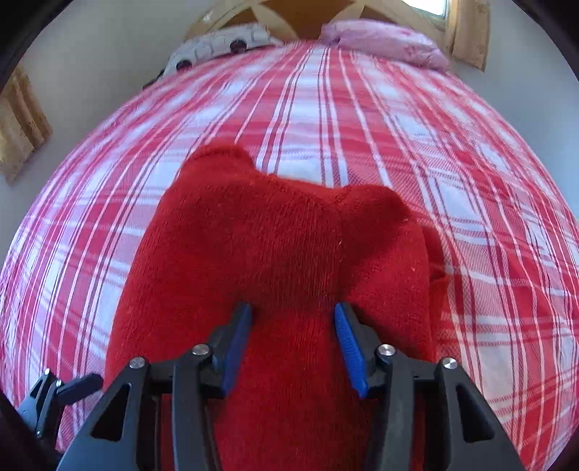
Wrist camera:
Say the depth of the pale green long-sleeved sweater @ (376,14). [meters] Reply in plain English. This photo doesn't show any pale green long-sleeved sweater.
The surface at (246,291) and the surface at (329,62): which of them is farther from the lens? Reply in plain English. Given the surface at (246,291) and the surface at (329,62), the farther one from the lens is the surface at (329,62).
Give a pixel on the red knit garment, and its distance along the optical axis in meters. (275,261), 0.120 m
What's the camera's distance to the surface at (451,195)? [meters] Reply in plain English. The distance between the lens and the surface at (451,195) is 0.182 m.
